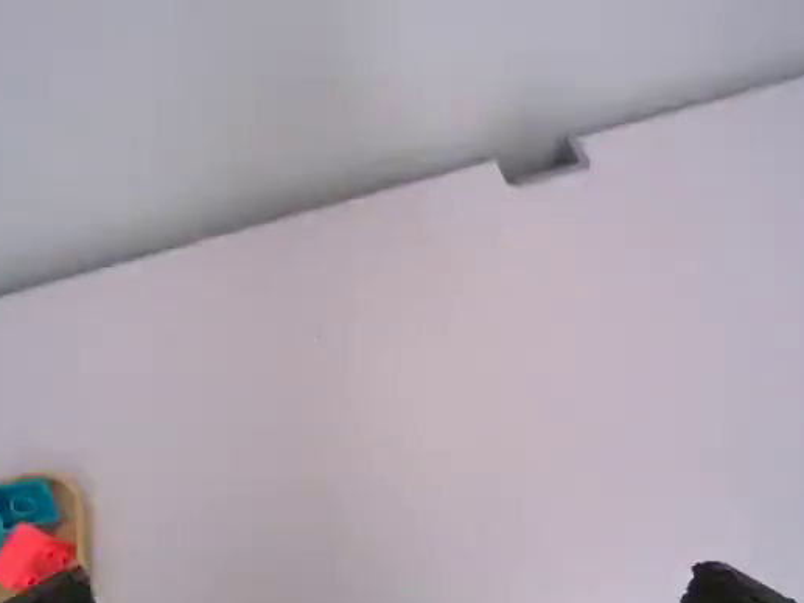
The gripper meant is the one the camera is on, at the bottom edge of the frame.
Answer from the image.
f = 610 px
[request] Is the red block near (31, 555) to the gripper's left or to its right?
[reply] left
[request] How far ahead of your fingertips is the red block near (31, 555), counting only the way the gripper faces?
[reply] about 18.3cm
